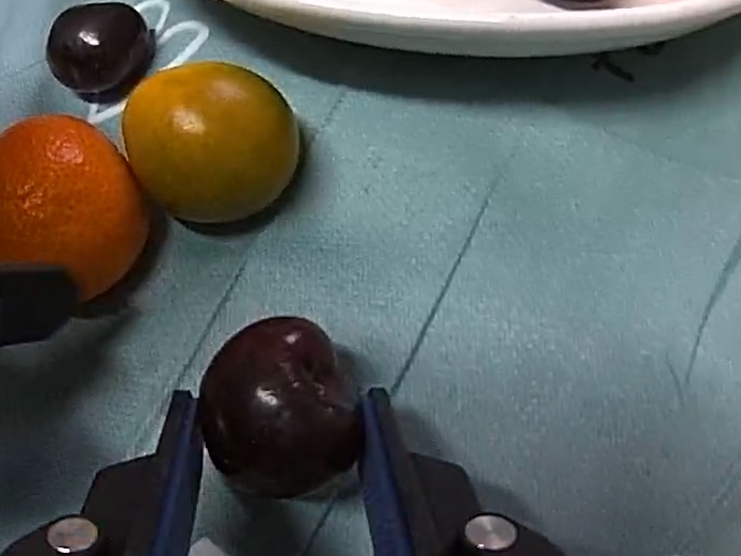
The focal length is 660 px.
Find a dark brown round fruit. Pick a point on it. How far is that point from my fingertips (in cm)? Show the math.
Where the fingertips would meet: pixel (289, 426), depth ≈ 12.9 cm
Dark brown round fruit: pixel (277, 402), depth ≈ 10.4 cm
Forward = object depth − fingertip depth = 10.4 − 12.9 = -2.5 cm
Right of the fingertips ≈ -0.2 cm
Down from the fingertips ≈ -1.1 cm
Straight-line distance = √(forward² + right² + down²) = √((-2.5)² + (-0.2)² + (-1.1)²) = 2.7 cm
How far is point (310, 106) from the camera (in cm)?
16.9
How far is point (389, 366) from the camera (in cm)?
13.5
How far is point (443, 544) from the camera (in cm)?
7.6
